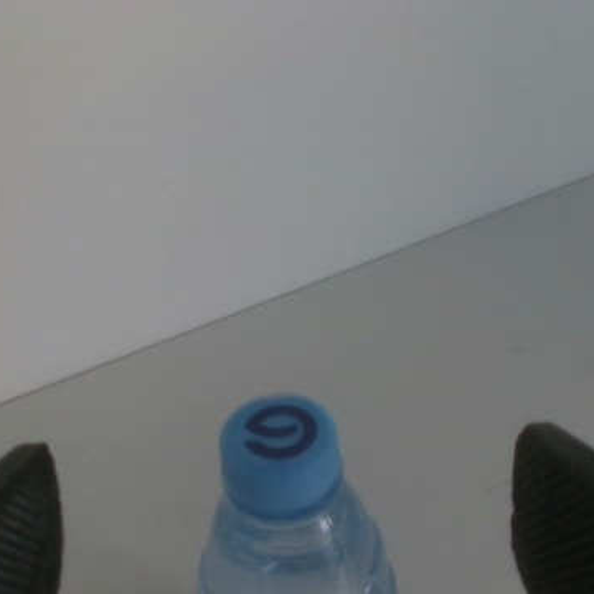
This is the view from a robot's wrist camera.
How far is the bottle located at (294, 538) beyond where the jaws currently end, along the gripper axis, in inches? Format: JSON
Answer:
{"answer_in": 2.7}
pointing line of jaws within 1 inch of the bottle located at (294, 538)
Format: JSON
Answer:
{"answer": false}
